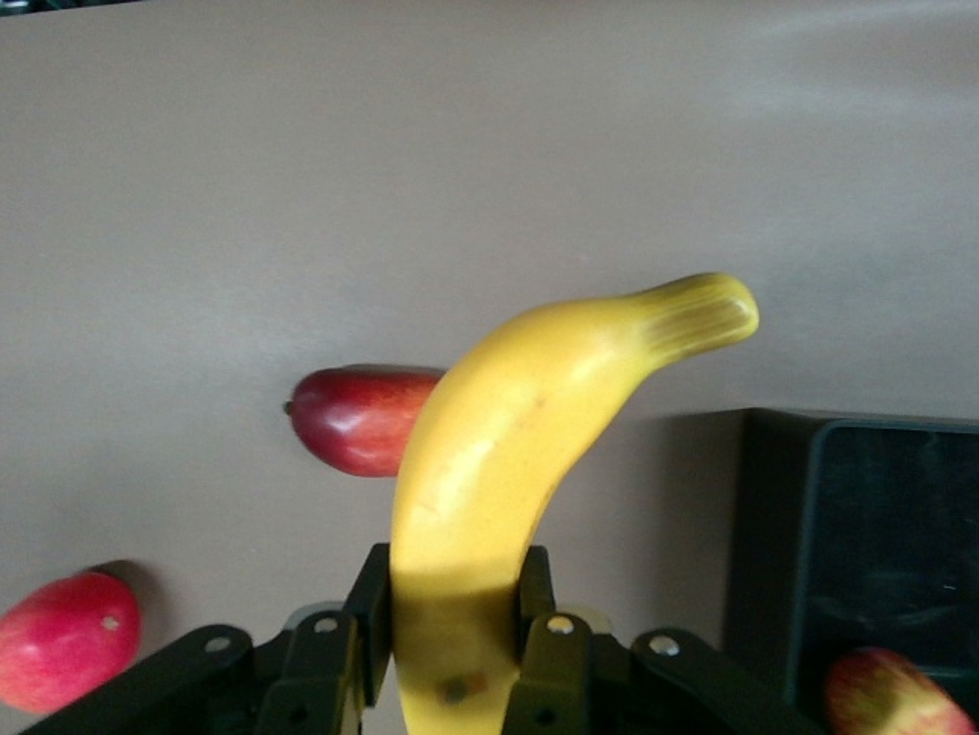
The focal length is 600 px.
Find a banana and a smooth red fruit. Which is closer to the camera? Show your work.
Banana: at (511, 417), depth ≈ 12.8 cm
Smooth red fruit: at (355, 412), depth ≈ 33.5 cm
Compare the depths: 12.8 < 33.5
Answer: banana
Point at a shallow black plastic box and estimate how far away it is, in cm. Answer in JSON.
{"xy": [854, 552], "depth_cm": 40.0}
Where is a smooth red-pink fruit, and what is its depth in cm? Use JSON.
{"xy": [878, 695], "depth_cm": 35.3}
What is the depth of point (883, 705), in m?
0.349
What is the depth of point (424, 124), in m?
0.375
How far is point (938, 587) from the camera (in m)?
0.401
